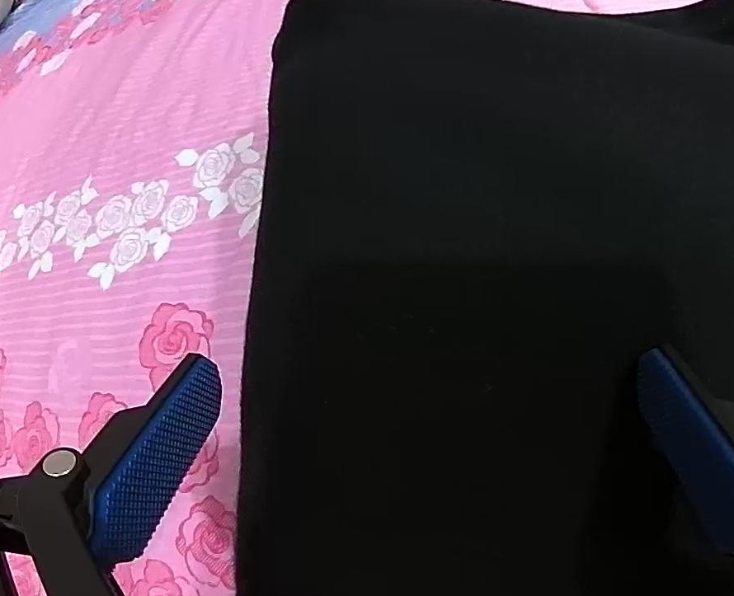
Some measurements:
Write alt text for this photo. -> A gripper with blue pads hovers over a black cloth laid on a pink floral bedspread.
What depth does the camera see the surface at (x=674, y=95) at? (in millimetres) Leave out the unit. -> 150
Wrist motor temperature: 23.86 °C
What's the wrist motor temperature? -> The wrist motor temperature is 23.86 °C.
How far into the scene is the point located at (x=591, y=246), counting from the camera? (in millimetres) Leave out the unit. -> 142
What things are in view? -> black cloth, floral bedspread, gripper fingers
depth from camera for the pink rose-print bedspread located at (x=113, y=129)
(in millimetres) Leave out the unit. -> 281
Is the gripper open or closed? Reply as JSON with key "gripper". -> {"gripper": "open"}
